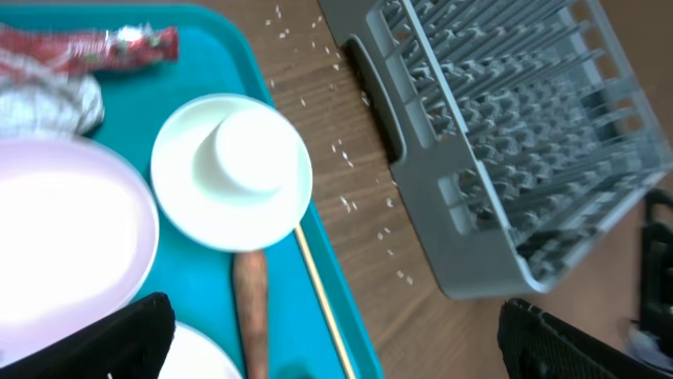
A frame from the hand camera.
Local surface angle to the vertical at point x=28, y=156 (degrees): 75
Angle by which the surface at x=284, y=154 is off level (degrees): 9
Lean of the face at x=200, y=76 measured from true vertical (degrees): 88
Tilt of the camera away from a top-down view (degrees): 33
